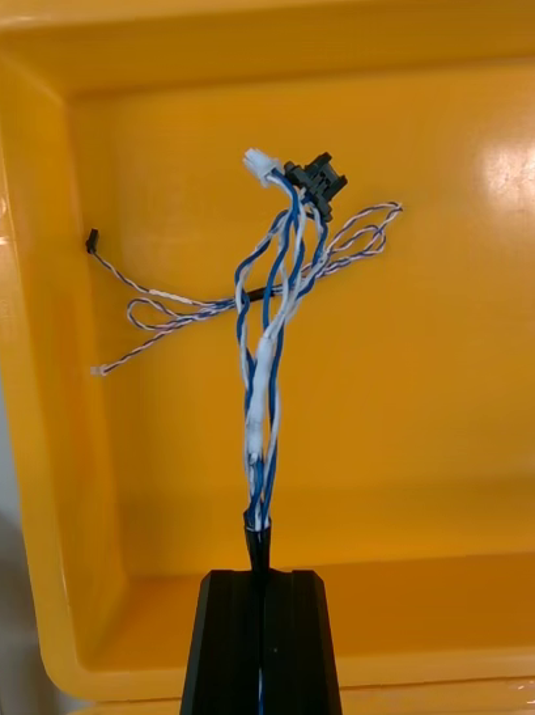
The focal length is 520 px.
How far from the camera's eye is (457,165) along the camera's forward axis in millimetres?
258

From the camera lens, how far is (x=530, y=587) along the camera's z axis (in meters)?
0.275

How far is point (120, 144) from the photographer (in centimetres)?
25.7

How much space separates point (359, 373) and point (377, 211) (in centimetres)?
8.5

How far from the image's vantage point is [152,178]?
10.22 inches

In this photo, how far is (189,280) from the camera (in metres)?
0.269

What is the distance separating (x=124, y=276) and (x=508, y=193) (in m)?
0.203

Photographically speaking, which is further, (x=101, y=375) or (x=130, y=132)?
(x=101, y=375)

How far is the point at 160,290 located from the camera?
0.886 ft

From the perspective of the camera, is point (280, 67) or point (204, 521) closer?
point (280, 67)

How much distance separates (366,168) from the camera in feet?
0.848

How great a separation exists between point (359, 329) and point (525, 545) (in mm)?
160

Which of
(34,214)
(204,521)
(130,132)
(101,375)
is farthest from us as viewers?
(204,521)

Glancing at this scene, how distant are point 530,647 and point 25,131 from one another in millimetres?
320

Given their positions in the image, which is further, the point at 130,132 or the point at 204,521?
the point at 204,521

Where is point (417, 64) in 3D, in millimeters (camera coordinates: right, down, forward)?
(74, -143, 246)

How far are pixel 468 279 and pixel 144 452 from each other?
0.650 ft

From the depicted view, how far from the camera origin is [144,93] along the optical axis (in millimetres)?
251

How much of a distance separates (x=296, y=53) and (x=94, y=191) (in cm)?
11.9

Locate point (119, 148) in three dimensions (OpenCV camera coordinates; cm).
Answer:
(-7.5, -10.6, 25.7)

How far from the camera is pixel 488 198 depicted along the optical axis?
261mm

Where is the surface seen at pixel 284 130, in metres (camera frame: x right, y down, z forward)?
(0.009, -0.115, 0.255)

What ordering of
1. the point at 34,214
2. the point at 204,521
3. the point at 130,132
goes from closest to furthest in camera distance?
the point at 34,214
the point at 130,132
the point at 204,521
